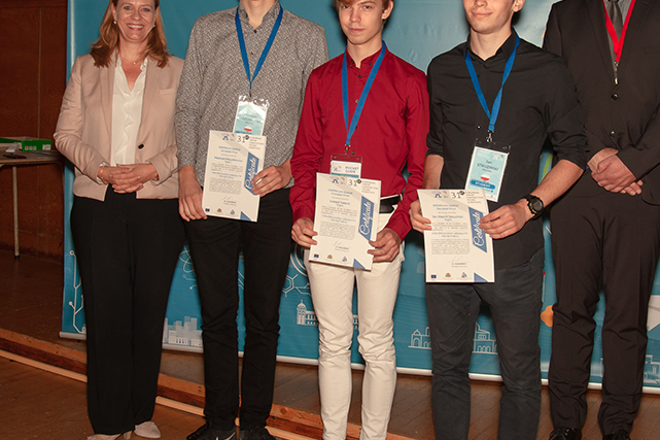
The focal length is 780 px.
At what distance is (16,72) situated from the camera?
6111 mm

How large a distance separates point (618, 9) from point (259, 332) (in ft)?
5.56

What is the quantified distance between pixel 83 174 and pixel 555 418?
195 cm

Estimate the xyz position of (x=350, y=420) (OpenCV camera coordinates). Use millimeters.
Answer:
(84, 805, 3126)

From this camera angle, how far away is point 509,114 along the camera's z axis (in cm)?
228

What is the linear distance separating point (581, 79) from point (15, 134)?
4.85 metres

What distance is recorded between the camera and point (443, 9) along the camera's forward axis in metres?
3.47

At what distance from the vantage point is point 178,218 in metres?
3.01

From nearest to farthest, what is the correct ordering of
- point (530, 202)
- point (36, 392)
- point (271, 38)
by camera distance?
point (530, 202) → point (271, 38) → point (36, 392)

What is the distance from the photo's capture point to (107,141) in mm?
2938

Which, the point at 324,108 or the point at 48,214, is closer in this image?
the point at 324,108

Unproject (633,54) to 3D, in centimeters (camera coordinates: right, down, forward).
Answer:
(102, -56, 255)

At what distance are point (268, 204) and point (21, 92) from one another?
408cm

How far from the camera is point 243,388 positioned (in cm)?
295

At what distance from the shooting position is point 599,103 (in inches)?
102

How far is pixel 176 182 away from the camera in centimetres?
296

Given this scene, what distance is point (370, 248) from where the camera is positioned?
7.94ft

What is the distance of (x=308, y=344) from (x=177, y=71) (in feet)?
4.93

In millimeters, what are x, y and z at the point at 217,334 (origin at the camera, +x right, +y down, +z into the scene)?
(-413, 424, 2928)

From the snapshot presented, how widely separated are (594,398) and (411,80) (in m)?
1.78

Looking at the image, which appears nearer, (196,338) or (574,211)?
(574,211)

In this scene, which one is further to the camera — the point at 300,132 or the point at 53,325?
the point at 53,325

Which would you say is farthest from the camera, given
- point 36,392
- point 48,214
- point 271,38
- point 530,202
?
point 48,214
